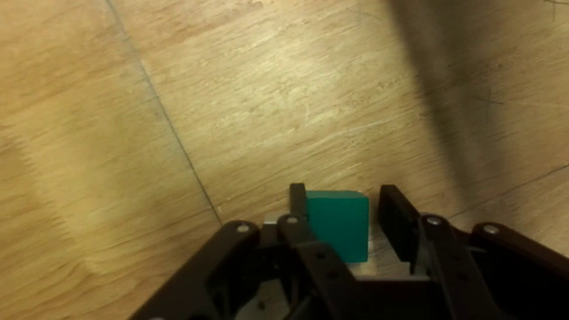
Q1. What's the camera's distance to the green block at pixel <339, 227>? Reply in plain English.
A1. Depth: 16.2 cm.

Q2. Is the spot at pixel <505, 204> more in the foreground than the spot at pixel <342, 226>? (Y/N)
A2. N

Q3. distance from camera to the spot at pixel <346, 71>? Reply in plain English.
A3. 18.1 cm from the camera.

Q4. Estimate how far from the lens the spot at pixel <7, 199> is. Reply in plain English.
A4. Its depth is about 17.5 cm.

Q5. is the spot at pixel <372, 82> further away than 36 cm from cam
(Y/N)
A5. N

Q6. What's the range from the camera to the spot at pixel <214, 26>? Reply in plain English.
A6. The spot at pixel <214, 26> sits about 17.5 cm away.

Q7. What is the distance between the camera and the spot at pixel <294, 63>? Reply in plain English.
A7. That's 17.9 cm.

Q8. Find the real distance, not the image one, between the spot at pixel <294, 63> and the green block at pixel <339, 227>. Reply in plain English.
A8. Looks like 9.1 cm.

